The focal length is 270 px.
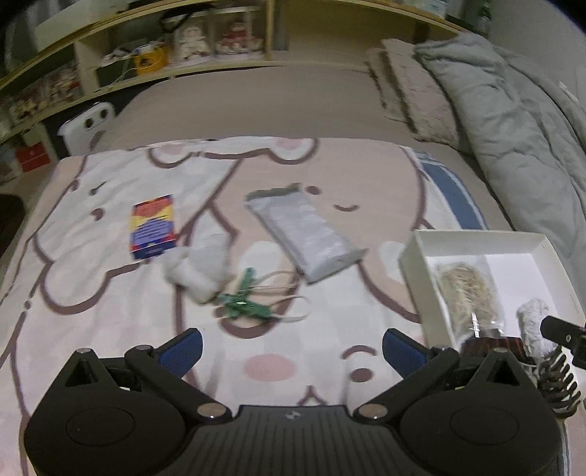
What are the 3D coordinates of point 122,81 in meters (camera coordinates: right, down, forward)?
(-0.626, -0.684, 0.682)

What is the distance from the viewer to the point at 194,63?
723mm

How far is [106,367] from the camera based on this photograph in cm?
7.7

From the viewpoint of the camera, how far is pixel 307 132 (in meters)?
0.50

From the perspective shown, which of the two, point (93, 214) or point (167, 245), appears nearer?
point (167, 245)

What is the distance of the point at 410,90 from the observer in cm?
53.9

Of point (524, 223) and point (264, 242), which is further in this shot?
point (524, 223)

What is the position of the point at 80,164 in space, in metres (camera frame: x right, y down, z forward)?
(-0.396, -0.192, 0.368)

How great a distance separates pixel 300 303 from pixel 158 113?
592 millimetres

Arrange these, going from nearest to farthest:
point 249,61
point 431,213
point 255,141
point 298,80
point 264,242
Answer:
point 264,242 < point 431,213 < point 255,141 < point 298,80 < point 249,61

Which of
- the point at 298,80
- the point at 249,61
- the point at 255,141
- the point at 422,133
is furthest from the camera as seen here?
the point at 249,61

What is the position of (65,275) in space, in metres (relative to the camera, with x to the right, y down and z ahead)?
(-0.298, 0.010, 0.265)

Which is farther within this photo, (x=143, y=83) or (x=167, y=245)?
(x=143, y=83)

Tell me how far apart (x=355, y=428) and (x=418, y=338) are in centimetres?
24.3

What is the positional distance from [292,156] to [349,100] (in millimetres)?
372

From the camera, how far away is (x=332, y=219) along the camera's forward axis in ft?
1.16

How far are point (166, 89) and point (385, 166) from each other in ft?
2.25

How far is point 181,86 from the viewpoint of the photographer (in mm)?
637

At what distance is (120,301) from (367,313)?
27.5 cm

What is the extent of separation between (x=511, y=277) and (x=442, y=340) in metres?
0.22

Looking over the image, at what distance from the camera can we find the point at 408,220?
1.162 ft

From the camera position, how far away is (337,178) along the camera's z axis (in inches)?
15.63

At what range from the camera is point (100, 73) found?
2.103 ft
